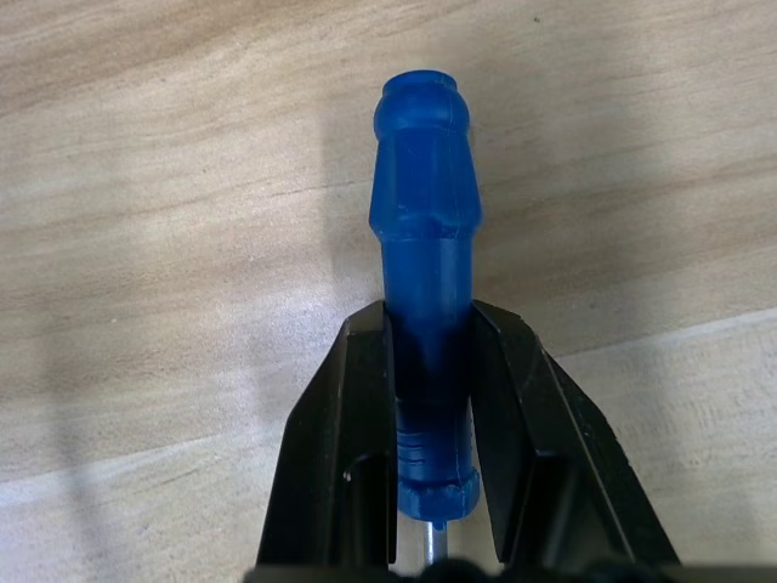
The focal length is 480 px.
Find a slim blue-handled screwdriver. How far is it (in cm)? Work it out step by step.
Location: (425, 243)
Endpoints: (425, 71), (425, 520)
Apparent size = 520 - 71 = 449 px
Actual size ≈ 8.8 cm
Distance = focal length * actual size / apparent size = 480 * 8.8 / 449 = 9.4 cm
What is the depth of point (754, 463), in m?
0.108
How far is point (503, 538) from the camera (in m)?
0.069
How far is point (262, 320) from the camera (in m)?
0.116
